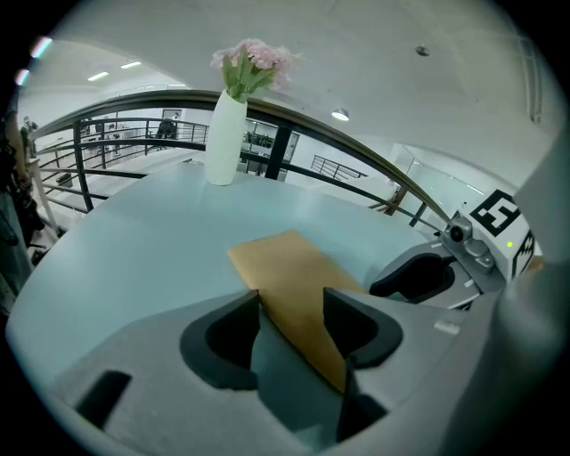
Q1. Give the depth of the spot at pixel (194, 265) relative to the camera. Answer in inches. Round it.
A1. 4 inches

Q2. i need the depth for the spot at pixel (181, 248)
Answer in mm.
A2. 123 millimeters

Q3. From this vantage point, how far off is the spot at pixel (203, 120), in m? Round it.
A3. 3.51 meters

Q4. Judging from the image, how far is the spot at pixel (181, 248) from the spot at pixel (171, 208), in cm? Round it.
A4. 9 centimeters

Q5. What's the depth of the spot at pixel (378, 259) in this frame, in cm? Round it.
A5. 24 centimeters

